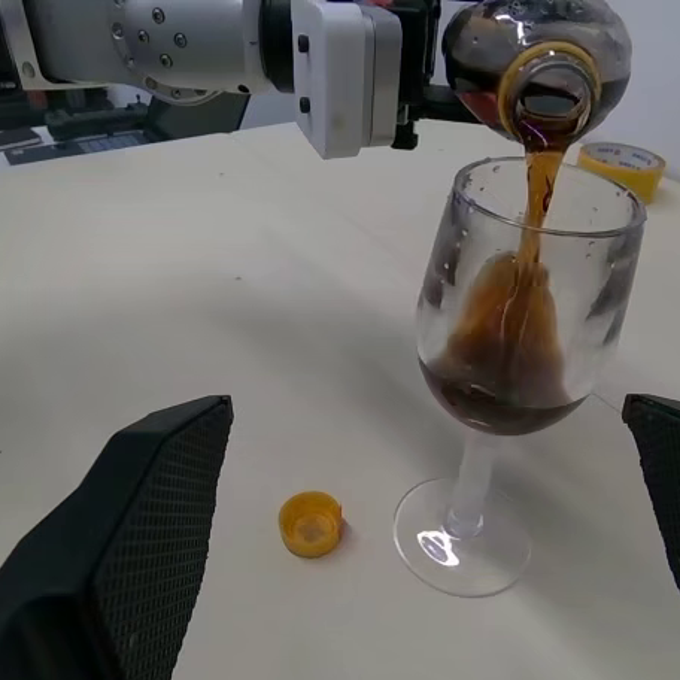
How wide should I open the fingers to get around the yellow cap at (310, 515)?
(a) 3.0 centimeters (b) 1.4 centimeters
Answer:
a
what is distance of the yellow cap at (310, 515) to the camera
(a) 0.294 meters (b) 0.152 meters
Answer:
a
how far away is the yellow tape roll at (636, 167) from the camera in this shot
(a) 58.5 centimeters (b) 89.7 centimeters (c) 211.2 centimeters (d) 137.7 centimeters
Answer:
a
